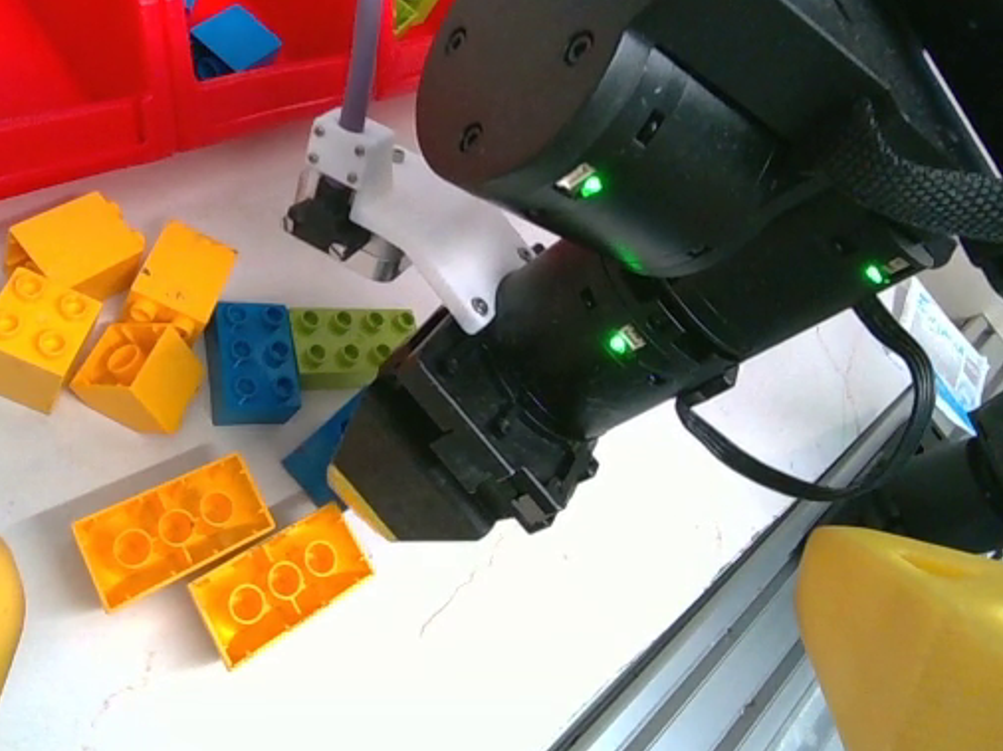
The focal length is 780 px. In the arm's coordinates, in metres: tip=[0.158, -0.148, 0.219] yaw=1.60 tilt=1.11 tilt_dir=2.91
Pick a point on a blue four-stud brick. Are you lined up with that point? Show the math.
Blue four-stud brick: at (250, 361)
Going straight down, the gripper lands at: (105, 720)
Offset right in the picture: about 0.029 m
Offset up in the picture: about 0.127 m
Picture right, in the arm's axes = (cos(yaw), sin(yaw)) = (cos(1.60), sin(1.60)) = (-0.029, 1.000)
Picture up, in the arm's axes = (-sin(yaw), cos(yaw)) = (-1.000, -0.029)
Move = offset right * picture right + offset up * picture up = 0.029 * (-0.029, 1.000) + 0.127 * (-1.000, -0.029) = (-0.128, 0.025) m
Goal = tip + move = (0.158, -0.148) + (-0.128, 0.025) = (0.030, -0.123) m
Length of the move = sqrt((-0.128)^2 + 0.025^2) = 0.130 m
Lined up (within 0.02 m)? 0.130 >= 0.02, so no
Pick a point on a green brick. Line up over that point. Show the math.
Green brick: at (349, 345)
Going straight down, the gripper lands at: (105, 720)
Offset right in the picture: about 0.070 m
Offset up in the picture: about 0.144 m
Picture right, in the arm's axes = (cos(yaw), sin(yaw)) = (cos(1.60), sin(1.60)) = (-0.029, 1.000)
Picture up, in the arm's axes = (-sin(yaw), cos(yaw)) = (-1.000, -0.029)
Move = offset right * picture right + offset up * picture up = 0.070 * (-0.029, 1.000) + 0.144 * (-1.000, -0.029) = (-0.146, 0.066) m
Goal = tip + move = (0.158, -0.148) + (-0.146, 0.066) = (0.012, -0.082) m
Length of the move = sqrt((-0.146)^2 + 0.066^2) = 0.160 m
Lined up before the move (within 0.02 m)? 0.160 >= 0.02, so no
